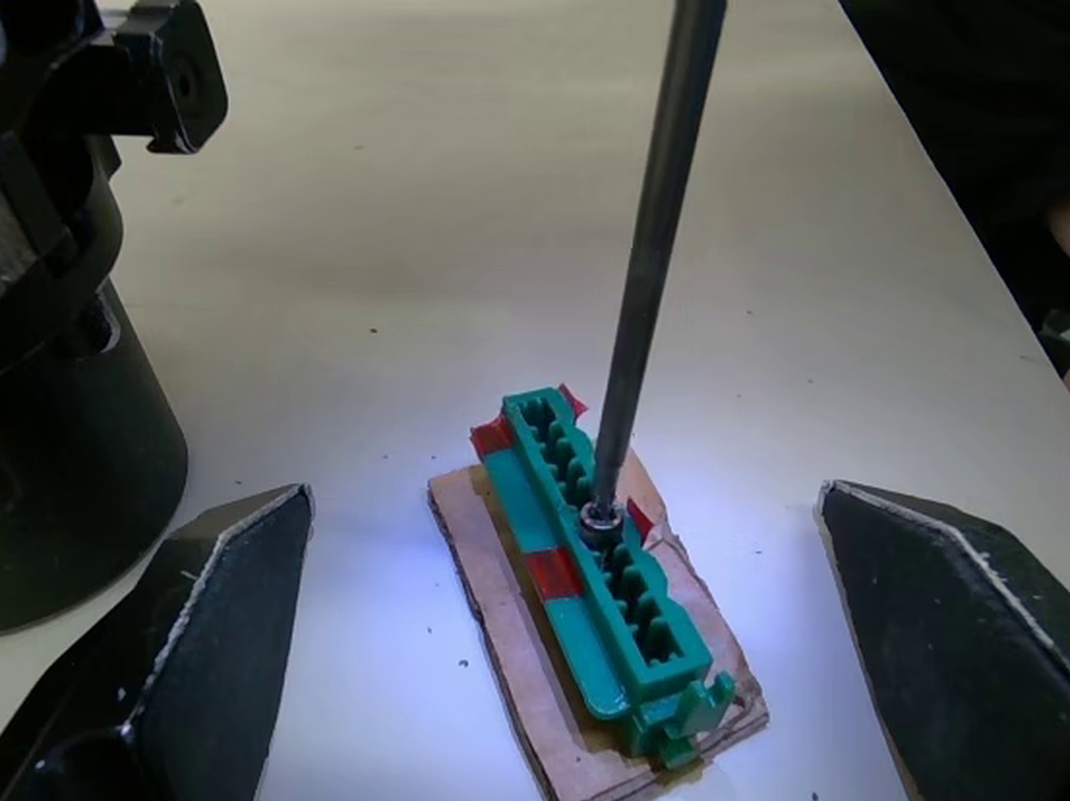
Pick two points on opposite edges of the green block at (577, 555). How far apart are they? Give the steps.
Real span ≈ 4.4 cm
Opposite edges: (511, 443), (695, 755)
Span in pixels = √((695 - 511)² + (755 - 443)²) = 362 px
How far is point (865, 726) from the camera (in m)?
0.090
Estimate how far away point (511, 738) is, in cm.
9.1
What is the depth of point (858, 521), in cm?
9.3
